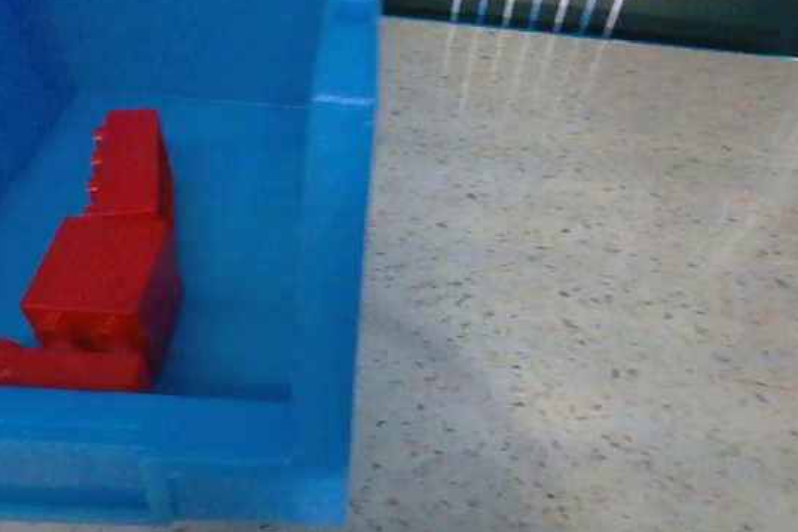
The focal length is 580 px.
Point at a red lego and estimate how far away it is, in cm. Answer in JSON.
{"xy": [103, 294], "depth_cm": 15.8}
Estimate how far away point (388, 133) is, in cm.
28.8
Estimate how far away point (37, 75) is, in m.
0.24
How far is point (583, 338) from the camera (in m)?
0.21
